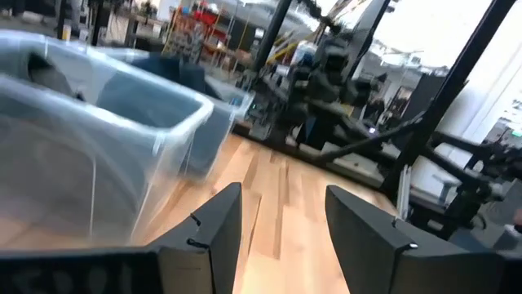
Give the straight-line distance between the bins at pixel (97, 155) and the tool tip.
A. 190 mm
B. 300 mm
A

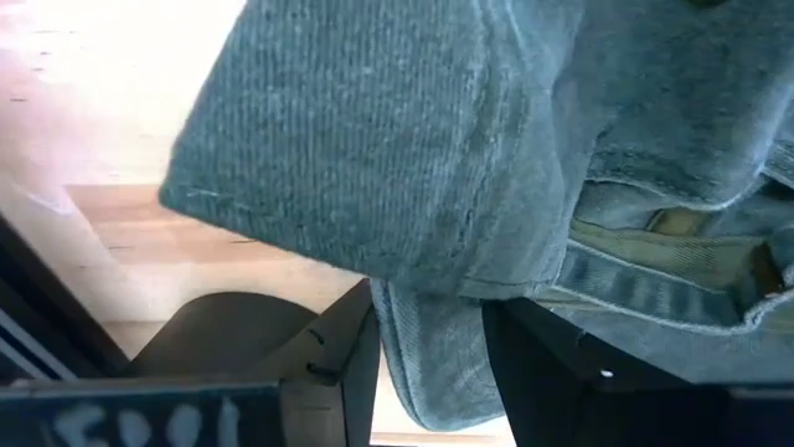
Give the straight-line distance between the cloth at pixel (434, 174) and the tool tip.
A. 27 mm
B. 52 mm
B

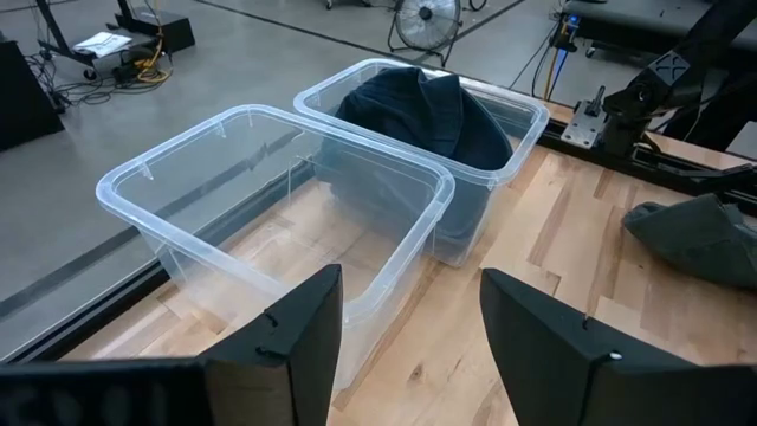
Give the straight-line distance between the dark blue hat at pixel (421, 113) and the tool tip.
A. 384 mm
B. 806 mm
A

